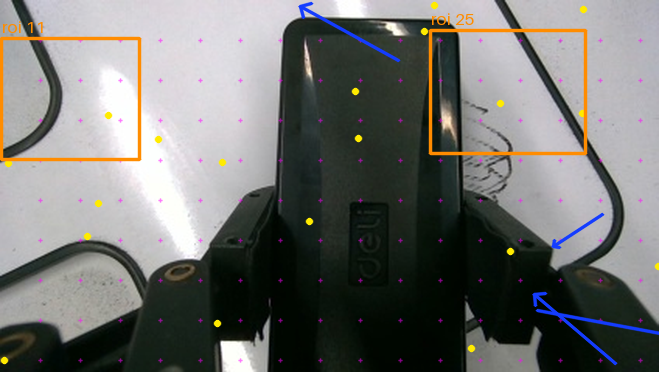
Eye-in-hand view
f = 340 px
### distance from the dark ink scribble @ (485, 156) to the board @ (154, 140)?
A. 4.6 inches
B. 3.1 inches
A

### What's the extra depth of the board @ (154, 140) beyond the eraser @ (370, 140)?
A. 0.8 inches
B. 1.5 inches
B

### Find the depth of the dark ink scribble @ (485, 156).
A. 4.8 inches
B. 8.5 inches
A

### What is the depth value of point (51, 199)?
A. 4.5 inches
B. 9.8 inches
A

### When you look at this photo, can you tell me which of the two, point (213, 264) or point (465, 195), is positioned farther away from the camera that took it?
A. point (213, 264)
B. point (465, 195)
B

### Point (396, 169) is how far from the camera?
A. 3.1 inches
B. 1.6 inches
A

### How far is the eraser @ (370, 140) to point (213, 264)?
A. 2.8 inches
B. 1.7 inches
B

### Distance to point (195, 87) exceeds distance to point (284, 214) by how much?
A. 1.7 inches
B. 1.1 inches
A

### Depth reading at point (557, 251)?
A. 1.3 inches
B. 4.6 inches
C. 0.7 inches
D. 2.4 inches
B

